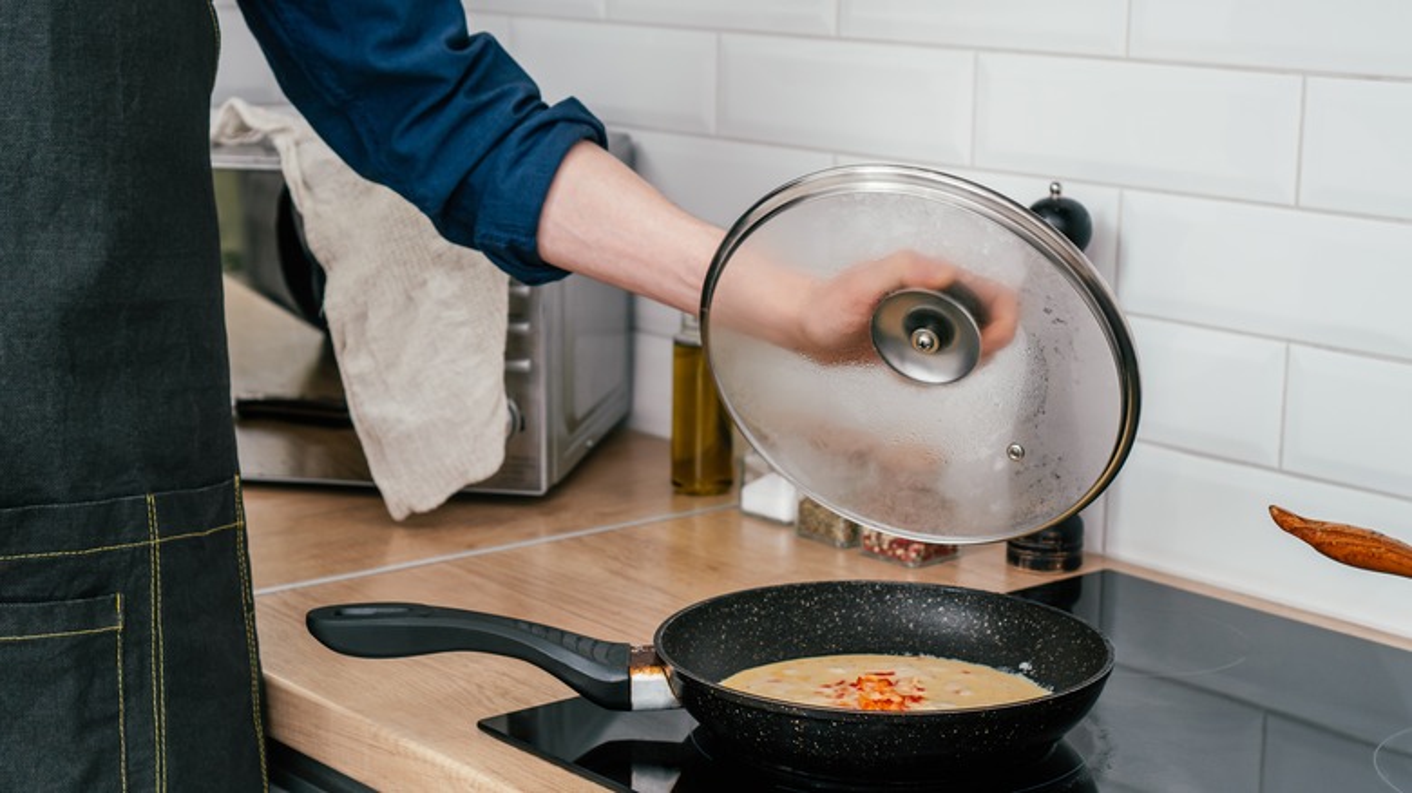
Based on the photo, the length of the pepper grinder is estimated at 0.26 meters.
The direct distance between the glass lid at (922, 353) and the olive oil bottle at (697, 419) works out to 0.61 meters.
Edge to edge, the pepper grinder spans 0.06 meters.
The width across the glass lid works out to 0.25 meters.
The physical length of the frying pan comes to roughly 0.46 meters.
